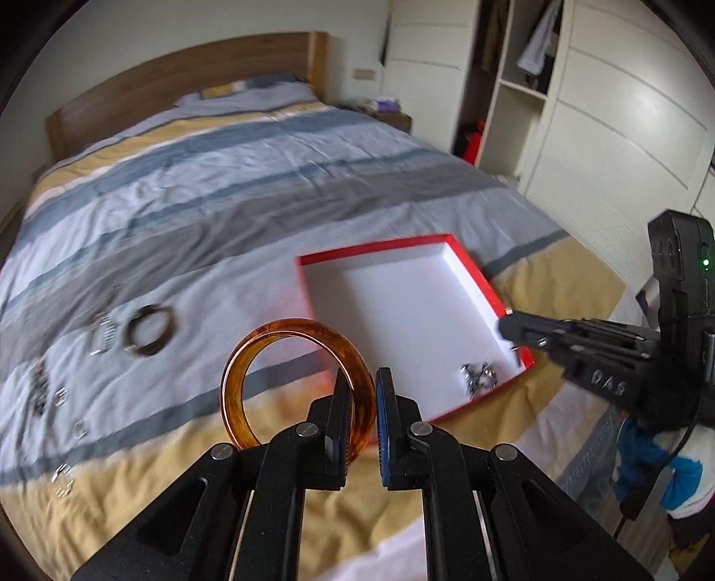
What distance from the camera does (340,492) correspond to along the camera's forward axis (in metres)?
0.18

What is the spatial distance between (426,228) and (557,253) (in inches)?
10.43

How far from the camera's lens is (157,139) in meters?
0.76

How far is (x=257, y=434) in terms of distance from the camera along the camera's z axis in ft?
0.67

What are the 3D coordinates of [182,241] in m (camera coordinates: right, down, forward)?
(-0.289, -0.101, 0.364)

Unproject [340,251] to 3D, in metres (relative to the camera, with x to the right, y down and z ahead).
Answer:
(-0.027, -0.060, 0.308)

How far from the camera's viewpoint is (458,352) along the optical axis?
0.938ft

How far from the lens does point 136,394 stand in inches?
8.01

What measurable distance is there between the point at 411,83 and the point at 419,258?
5.647 ft

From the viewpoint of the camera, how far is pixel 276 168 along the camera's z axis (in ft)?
1.81

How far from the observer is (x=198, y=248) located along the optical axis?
35.3 centimetres

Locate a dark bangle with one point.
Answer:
(150, 331)

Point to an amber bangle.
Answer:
[286, 358]

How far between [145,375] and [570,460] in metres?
0.46

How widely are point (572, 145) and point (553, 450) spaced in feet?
4.01

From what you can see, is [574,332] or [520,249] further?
[520,249]

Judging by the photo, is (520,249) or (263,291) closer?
(263,291)

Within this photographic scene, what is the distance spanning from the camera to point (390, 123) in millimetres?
1484
